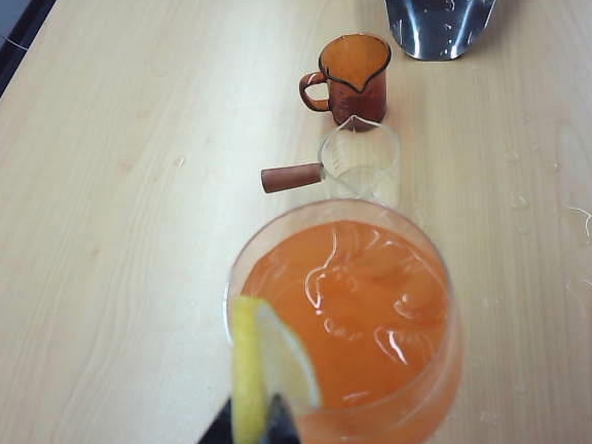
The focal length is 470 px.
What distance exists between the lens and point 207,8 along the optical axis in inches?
22.31

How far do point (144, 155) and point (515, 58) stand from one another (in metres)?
0.36

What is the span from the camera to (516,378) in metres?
0.29

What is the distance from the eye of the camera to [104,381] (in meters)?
0.34

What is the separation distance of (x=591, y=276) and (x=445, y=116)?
176mm

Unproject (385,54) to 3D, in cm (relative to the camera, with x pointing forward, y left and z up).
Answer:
(38.0, -7.3, 13.5)

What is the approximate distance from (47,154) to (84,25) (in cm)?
21.2

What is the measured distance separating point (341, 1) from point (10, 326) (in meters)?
0.46

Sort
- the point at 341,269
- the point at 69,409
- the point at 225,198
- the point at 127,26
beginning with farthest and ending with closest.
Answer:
1. the point at 127,26
2. the point at 225,198
3. the point at 69,409
4. the point at 341,269

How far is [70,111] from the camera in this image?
512 mm

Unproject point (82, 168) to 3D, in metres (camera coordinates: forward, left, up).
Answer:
(0.463, 0.210, 0.053)

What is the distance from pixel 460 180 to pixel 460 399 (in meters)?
0.17

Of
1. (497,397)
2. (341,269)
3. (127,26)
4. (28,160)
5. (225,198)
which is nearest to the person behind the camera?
(341,269)

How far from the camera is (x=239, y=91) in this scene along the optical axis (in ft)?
1.57

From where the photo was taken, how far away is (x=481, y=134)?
397 mm

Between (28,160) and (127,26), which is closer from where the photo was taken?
(28,160)

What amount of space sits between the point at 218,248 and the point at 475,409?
221 mm

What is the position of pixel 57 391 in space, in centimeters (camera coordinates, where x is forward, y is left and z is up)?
(34.5, 17.6, -12.5)

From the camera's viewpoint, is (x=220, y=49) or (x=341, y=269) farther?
(x=220, y=49)

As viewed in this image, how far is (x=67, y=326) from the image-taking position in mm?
373

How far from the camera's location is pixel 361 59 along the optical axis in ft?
1.31

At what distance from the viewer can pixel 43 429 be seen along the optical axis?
13.08 inches

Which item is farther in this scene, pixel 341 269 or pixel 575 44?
pixel 575 44
